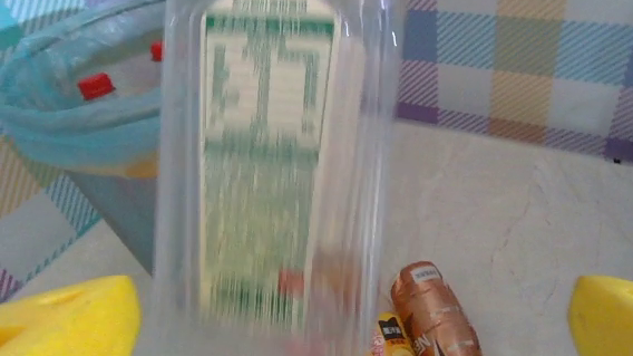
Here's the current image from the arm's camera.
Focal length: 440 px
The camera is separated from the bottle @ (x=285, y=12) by 0.089 meters.
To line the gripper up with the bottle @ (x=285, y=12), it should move 0.014 meters left and 0.055 meters up.
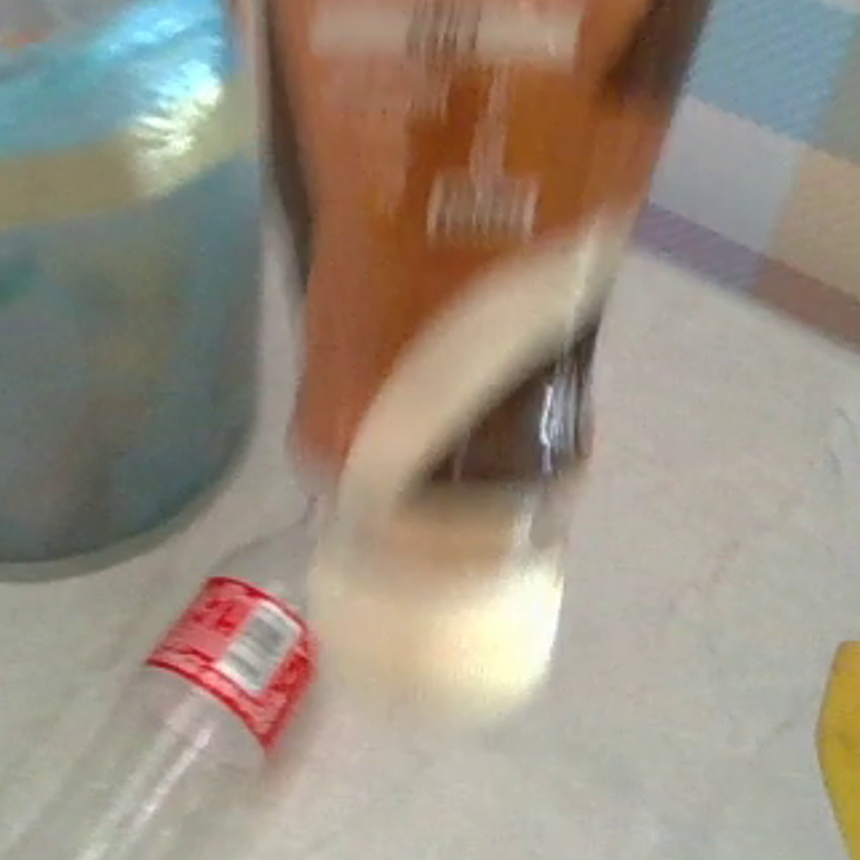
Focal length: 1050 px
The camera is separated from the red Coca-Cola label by 0.401 meters.
